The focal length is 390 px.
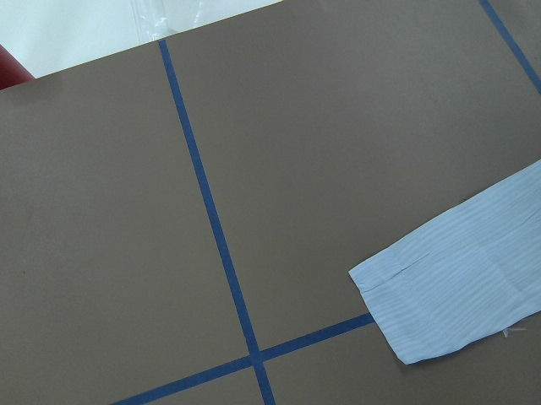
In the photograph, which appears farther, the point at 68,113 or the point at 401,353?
the point at 68,113

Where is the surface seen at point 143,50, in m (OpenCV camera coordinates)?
(-0.161, -0.196, 0.497)

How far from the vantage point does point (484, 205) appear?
409mm

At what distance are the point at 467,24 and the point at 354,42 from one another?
14.0 centimetres

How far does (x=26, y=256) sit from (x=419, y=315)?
1.351 feet

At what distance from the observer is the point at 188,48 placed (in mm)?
493

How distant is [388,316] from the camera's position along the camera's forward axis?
1.251ft

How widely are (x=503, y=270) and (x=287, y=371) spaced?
23.4cm

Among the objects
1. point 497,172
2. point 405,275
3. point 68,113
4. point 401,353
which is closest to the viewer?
point 401,353

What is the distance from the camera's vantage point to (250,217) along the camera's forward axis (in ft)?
1.383

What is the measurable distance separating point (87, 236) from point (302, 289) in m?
0.237

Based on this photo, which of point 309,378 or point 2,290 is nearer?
point 309,378

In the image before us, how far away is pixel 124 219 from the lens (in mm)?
429

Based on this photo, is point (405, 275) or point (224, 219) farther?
point (224, 219)

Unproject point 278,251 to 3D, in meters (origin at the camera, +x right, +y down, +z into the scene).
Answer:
(0.008, 0.049, 0.408)

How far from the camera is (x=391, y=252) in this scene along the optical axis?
40.1cm

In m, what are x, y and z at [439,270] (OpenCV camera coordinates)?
(0.169, 0.066, 0.392)

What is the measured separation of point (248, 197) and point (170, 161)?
0.101 meters

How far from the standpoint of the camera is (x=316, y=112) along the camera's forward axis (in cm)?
45.6

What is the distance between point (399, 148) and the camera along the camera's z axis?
0.436m

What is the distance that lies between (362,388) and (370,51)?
1.236 feet

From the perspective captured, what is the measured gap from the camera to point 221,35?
0.496 meters

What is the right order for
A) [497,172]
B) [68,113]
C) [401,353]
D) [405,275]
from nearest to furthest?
1. [401,353]
2. [405,275]
3. [497,172]
4. [68,113]
